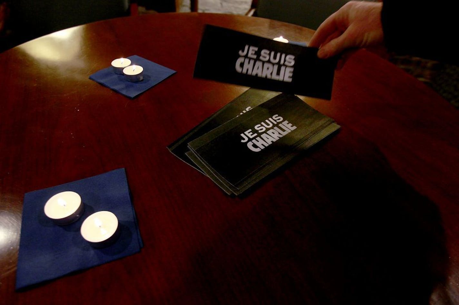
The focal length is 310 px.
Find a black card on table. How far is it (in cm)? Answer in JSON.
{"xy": [259, 141], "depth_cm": 40.8}
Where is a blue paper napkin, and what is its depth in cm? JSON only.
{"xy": [68, 240], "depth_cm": 31.4}
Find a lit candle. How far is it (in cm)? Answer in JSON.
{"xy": [64, 207], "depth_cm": 32.4}
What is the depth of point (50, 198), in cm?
33.3
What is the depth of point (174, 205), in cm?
34.7
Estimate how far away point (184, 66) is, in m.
0.544
